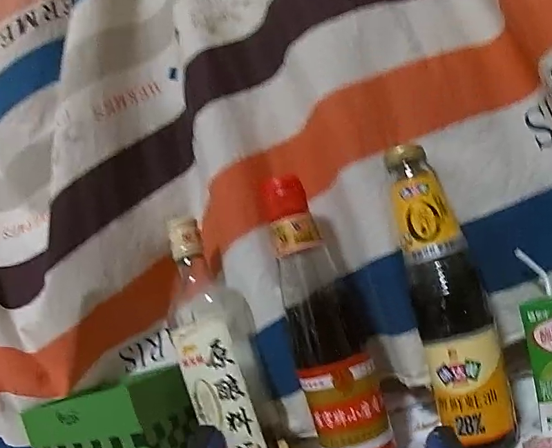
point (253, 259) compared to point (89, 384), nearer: Point (253, 259)
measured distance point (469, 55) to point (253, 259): 26.2 cm
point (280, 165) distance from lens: 39.5 cm
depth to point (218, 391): 33.4 cm
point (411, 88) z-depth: 32.8 cm
